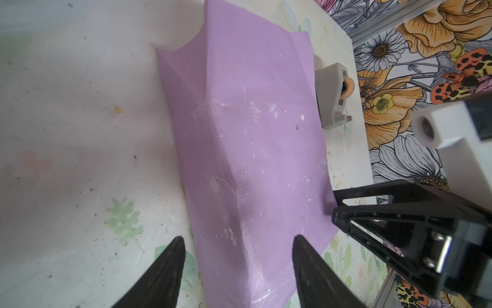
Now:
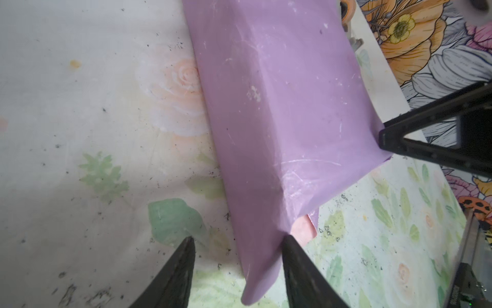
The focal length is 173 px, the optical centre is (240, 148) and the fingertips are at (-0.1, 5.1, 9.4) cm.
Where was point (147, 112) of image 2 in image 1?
[169, 162]
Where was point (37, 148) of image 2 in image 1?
[74, 191]
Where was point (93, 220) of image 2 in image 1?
[109, 260]
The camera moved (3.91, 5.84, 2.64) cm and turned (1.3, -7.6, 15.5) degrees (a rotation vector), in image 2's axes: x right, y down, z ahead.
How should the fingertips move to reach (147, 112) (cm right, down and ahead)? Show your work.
Match in image 1: (169, 162)
Lens distortion: small
With the camera's turn undone = (169, 162) rotated by (-1.3, 7.6, -15.5) degrees = (201, 180)
Shift in y = 180 - 112 = 68 px
Pixels from centre = 180 - 148 = 32 px
Depth = (focal length · move down - pixels from centre · move ahead) / shift = (173 · 5.84 - 32 · 2.64) / 68 = (1010.32 - 84.48) / 68 = 925.84 / 68 = 13.6 cm
Right of the camera ≈ -7.3 cm
Down from the camera ≈ -2.6 cm
Offset = (right, down, depth) - fingertips = (-7.3, -2.6, 13.6) - (-0.1, 5.1, 9.4) = (-7.2, -7.7, 4.2) cm
Would the fingertips close on that exact spot? no
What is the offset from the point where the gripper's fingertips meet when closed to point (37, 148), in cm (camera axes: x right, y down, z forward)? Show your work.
Match in image 1: (74, 191)
Lens distortion: small
With the camera's turn undone = (74, 191) rotated by (-1.3, 7.6, -15.5) degrees = (128, 227)
Shift in x = 128 - 37 = 91 px
Pixels from centre = 128 - 240 = -112 px
Depth = (focal length · move right - pixels from centre · move ahead) / shift = (173 · 3.91 - (-112) · 2.64) / 91 = (676.43 - (-295.68)) / 91 = 972.11 / 91 = 10.7 cm
Right of the camera = (x - centre x) · depth / focal length = (37 - 240) · 10.7 / 173 = -12.6 cm
Down from the camera = (y - centre y) · depth / focal length = (148 - 148) · 10.7 / 173 = 0.0 cm
Offset = (right, down, depth) - fingertips = (-12.6, 0.0, 10.7) - (-0.1, 5.1, 9.4) = (-12.5, -5.1, 1.3) cm
Would the fingertips close on that exact spot? no
